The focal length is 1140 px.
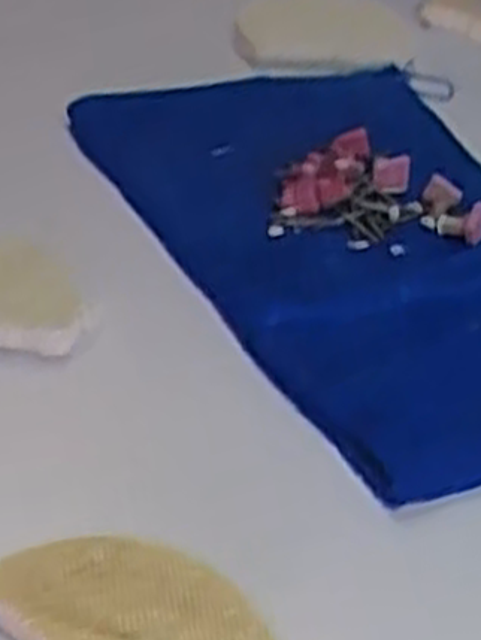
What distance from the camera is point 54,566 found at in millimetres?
254

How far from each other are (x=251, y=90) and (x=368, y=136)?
0.184ft

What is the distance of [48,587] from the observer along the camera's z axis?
0.817ft

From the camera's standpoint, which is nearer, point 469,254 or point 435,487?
point 435,487

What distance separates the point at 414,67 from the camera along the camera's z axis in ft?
1.669

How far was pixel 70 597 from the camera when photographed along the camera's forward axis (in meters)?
0.249

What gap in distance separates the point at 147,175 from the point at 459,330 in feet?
0.422

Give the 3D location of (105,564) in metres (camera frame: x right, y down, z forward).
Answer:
(-0.031, 0.056, 0.257)

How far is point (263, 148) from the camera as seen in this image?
425mm

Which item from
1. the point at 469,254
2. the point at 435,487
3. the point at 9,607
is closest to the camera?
the point at 9,607

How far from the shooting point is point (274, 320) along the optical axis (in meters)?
0.340

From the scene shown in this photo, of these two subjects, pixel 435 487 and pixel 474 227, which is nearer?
pixel 435 487

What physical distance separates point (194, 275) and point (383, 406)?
8.6 centimetres

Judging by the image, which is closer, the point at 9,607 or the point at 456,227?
the point at 9,607

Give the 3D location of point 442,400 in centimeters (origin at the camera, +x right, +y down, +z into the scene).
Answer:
(5.8, 2.3, 33.0)

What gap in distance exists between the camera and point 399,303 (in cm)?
35.9

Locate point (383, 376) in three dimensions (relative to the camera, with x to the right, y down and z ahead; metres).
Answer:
(0.041, 0.017, 0.333)

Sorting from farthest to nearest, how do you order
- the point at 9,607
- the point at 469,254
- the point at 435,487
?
the point at 469,254 > the point at 435,487 > the point at 9,607

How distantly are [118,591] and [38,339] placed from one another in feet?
0.323

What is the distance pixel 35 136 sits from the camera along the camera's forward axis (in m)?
0.634

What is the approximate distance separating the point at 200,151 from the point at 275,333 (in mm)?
112

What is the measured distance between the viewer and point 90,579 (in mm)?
254

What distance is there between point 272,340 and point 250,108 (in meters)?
0.146
